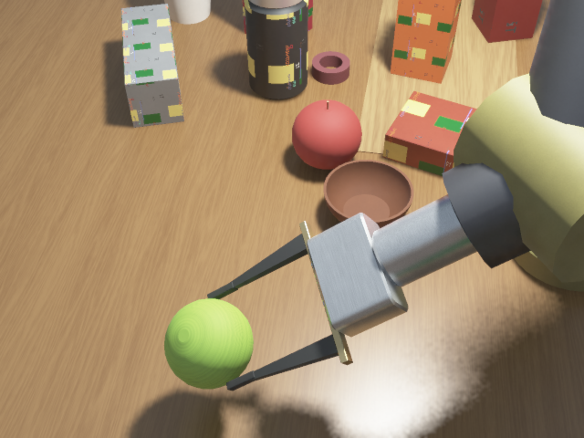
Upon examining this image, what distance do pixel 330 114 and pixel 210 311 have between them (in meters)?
0.329

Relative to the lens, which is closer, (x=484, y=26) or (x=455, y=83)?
(x=455, y=83)

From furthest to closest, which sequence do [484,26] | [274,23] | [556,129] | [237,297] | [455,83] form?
[484,26], [455,83], [274,23], [237,297], [556,129]

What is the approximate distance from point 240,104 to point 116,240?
27.2 cm

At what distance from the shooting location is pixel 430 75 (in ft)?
3.210

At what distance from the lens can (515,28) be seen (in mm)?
1040

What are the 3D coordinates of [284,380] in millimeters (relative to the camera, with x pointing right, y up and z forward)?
(-7, -150, 669)

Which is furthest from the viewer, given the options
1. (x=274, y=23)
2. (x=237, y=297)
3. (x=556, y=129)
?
(x=274, y=23)

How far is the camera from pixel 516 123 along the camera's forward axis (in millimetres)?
475

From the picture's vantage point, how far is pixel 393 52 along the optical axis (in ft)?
3.196

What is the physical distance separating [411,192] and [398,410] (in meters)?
0.246

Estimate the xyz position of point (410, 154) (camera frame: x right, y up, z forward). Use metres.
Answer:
(0.141, 0.077, 0.856)

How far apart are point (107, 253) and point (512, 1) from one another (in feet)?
2.144

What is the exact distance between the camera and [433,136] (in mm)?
849

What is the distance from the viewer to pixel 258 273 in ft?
1.961

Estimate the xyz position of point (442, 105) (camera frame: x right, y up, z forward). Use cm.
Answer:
(18.6, 14.1, 89.0)

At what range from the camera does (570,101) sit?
1.506ft

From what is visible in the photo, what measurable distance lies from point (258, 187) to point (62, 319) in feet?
0.879

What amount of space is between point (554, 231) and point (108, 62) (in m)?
0.756

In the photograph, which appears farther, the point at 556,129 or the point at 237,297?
the point at 237,297

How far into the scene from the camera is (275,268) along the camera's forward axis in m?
0.597

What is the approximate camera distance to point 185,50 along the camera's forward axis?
3.434 feet
